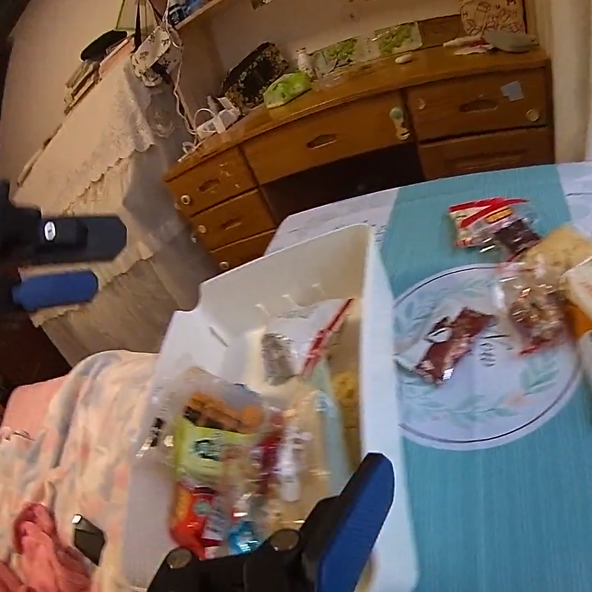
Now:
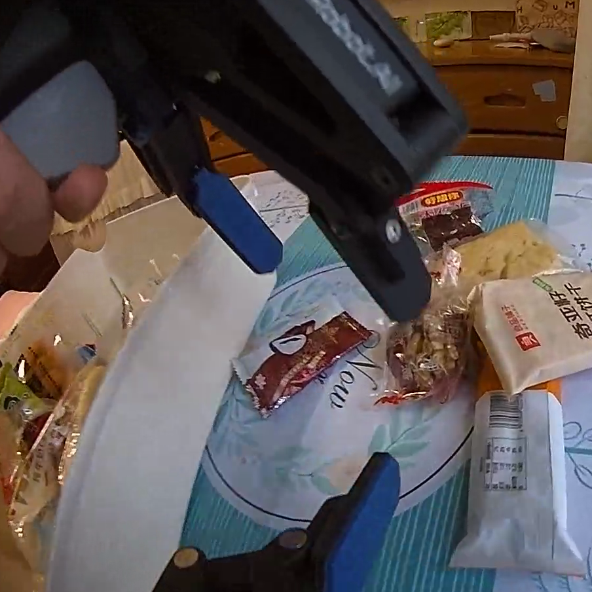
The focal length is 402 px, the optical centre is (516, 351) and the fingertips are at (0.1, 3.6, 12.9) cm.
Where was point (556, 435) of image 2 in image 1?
out of view
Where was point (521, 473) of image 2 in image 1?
out of view
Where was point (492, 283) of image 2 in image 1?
[571, 271]
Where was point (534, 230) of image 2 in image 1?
[574, 230]
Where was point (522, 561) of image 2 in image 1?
out of view
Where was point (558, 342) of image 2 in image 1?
out of view
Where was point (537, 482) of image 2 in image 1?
out of view
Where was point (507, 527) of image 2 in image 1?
out of view
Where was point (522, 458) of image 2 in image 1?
out of view
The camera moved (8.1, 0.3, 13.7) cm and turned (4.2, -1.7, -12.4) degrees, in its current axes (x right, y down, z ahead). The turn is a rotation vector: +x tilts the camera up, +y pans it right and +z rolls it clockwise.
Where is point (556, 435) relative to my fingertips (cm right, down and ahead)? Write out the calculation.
Match in image 1: out of view, so can't triangulate
Estimated depth: about 17.8 cm
Right of the camera = (x - centre x) * depth / focal length = (556 - 516) * 17.8 / 402 = 1.8 cm
Down from the camera = (y - centre y) * depth / focal length = (435 - 351) * 17.8 / 402 = 3.7 cm
Offset = (right, down, depth) - fingertips = (1.8, 3.7, 17.8) - (0.1, 3.6, 12.9) = (1.7, 0.1, 4.9) cm
Between the fingers? no
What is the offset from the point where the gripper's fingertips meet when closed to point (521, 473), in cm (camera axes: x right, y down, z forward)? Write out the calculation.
Match in image 1: out of view, so can't triangulate
Estimated depth: about 16.1 cm
Right of the camera = (x - centre x) * depth / focal length = (521 - 516) * 16.1 / 402 = 0.2 cm
Down from the camera = (y - centre y) * depth / focal length = (473 - 351) * 16.1 / 402 = 4.9 cm
Offset = (right, down, depth) - fingertips = (0.2, 4.9, 16.1) - (0.1, 3.6, 12.9) = (0.1, 1.3, 3.2) cm
Between the fingers? no
